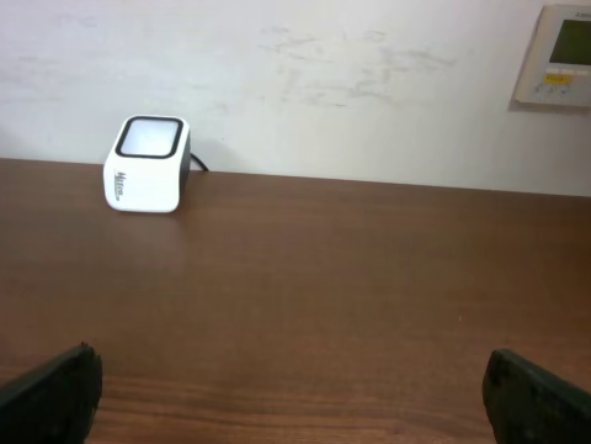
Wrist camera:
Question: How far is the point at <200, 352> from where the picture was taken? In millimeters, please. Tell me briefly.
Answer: Looks like 310mm.

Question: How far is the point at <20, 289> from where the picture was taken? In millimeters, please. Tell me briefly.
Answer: Looks like 355mm.

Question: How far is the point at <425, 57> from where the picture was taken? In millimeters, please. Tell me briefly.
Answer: Looks like 556mm.

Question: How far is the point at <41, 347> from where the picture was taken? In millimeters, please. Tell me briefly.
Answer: Looks like 301mm.

